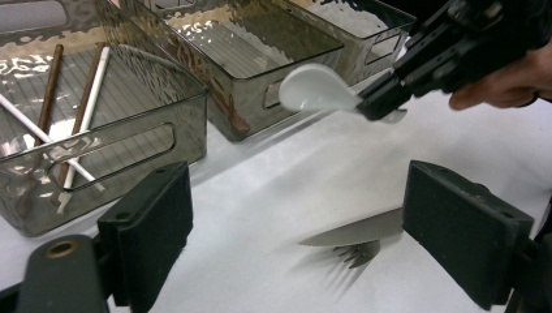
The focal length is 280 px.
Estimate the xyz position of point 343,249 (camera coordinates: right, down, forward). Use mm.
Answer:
(55, 76, 233)

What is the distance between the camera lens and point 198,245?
0.216 m

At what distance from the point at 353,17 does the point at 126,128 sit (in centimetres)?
44.0

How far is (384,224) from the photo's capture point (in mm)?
238

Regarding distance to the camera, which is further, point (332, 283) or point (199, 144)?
point (199, 144)

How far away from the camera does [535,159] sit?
14.05 inches

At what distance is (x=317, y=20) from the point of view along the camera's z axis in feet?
1.192

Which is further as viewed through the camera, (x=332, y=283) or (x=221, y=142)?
(x=221, y=142)

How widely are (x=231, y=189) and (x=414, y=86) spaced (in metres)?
0.175

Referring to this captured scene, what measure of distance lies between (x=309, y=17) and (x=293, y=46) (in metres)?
0.041

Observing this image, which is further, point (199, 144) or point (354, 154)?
point (354, 154)

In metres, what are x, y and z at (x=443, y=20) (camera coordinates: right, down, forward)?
(0.135, -0.110, 0.225)

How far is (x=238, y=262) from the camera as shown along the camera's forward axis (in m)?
0.213

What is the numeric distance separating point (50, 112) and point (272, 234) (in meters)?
0.250

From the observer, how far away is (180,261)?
0.207 metres

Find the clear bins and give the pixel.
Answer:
(261, 54)

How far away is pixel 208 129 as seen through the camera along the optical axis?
0.991 ft

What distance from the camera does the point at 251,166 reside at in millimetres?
278
